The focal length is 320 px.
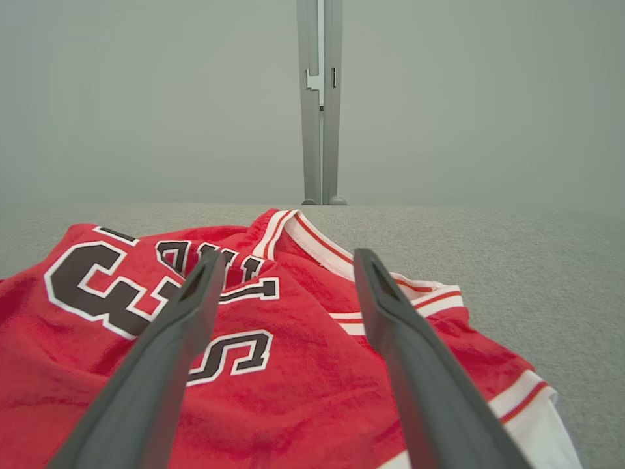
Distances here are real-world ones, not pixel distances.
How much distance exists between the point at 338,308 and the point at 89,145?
78.7 cm

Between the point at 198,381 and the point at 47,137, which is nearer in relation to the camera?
the point at 198,381

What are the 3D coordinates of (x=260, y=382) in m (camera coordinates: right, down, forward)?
(-0.027, 0.078, 0.168)

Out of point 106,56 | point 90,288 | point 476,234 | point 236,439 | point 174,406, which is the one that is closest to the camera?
point 174,406

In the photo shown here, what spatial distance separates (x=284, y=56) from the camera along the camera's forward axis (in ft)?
1.953

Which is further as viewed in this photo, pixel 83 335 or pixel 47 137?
pixel 47 137

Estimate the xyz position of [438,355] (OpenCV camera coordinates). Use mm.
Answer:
(26, 26, 71)

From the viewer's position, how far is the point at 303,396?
0.548ft

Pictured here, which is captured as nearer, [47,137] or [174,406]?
[174,406]

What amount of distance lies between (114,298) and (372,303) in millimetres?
155

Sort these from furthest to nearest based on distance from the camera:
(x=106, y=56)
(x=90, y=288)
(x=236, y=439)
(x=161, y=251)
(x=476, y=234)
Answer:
1. (x=106, y=56)
2. (x=476, y=234)
3. (x=161, y=251)
4. (x=90, y=288)
5. (x=236, y=439)

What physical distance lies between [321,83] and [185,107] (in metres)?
0.289

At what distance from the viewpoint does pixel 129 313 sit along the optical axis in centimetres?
16.8

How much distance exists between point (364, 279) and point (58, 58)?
0.865 metres

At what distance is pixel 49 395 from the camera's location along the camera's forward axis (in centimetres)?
14.9

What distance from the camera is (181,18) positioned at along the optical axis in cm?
57.2

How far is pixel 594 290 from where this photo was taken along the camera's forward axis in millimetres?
282

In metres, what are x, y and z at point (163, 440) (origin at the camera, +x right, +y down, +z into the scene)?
(-0.029, 0.041, 0.060)

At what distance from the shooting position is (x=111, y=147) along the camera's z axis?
0.718 meters

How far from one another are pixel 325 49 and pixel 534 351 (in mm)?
567

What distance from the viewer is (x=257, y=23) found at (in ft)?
1.870

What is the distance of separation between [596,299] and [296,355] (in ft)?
0.824

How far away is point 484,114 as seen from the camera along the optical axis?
0.623 meters
